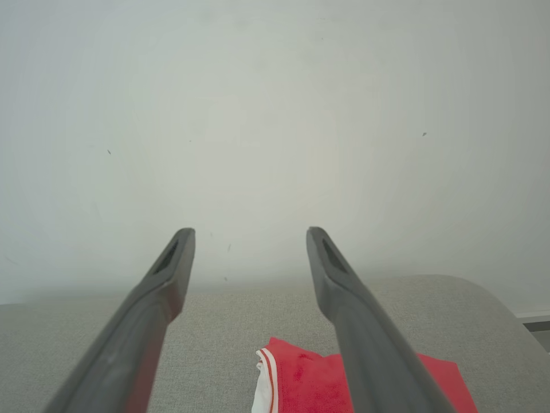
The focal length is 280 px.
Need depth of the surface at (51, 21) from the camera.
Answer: ~15.5 inches
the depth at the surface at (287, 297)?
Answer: ~17.5 inches
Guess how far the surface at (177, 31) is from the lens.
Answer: ~15.8 inches
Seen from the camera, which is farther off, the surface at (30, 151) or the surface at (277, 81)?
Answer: the surface at (30, 151)
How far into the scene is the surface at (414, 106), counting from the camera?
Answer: ~17.4 inches
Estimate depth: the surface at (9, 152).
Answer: ~19.8 inches
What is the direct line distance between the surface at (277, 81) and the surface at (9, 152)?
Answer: ~20.9 inches
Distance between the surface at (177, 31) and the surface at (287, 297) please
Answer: ~17.1 inches
